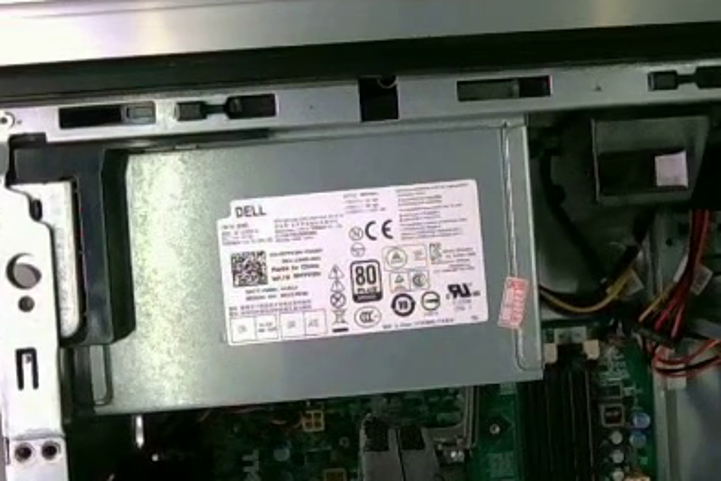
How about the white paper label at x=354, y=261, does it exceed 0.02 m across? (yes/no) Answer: Yes
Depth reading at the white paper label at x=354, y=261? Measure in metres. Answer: Approx. 0.216 m
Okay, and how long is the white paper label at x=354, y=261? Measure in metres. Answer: Approx. 0.077 m
